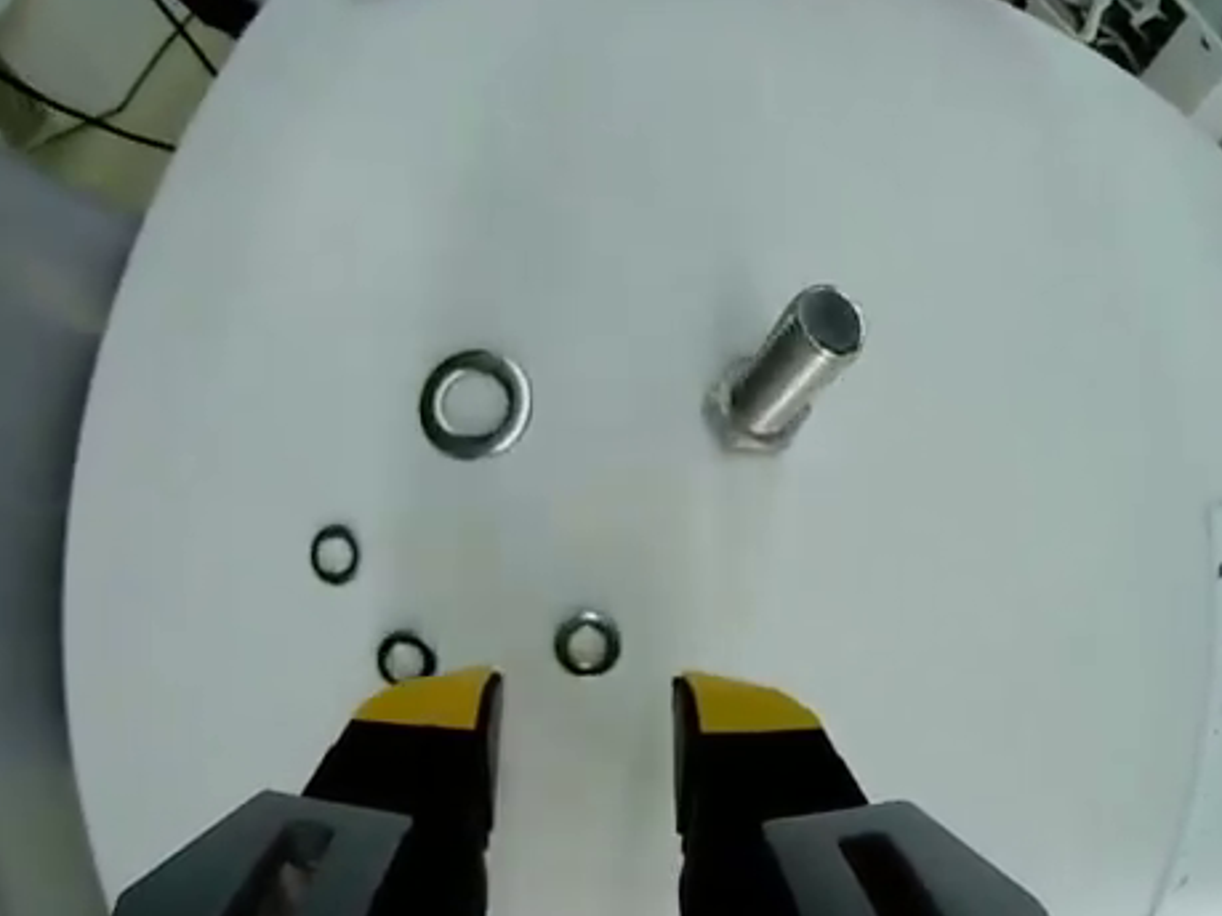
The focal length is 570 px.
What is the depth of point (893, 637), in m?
0.15
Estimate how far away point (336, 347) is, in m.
0.18
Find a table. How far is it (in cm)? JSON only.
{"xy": [970, 102], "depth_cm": 22.1}
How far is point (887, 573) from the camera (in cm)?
15.7
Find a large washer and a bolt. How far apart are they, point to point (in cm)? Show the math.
Large washer: at (429, 406), depth ~ 17.6 cm
Bolt: at (789, 368), depth ~ 12.5 cm
Difference across the image ~ 9.6 cm
Depth difference = 17.6 - 12.5 = 5.1 cm
Total distance = sqrt(difference across the image**2 + depth difference**2) = sqrt(9.6**2 + 5.1**2) = 10.9 cm
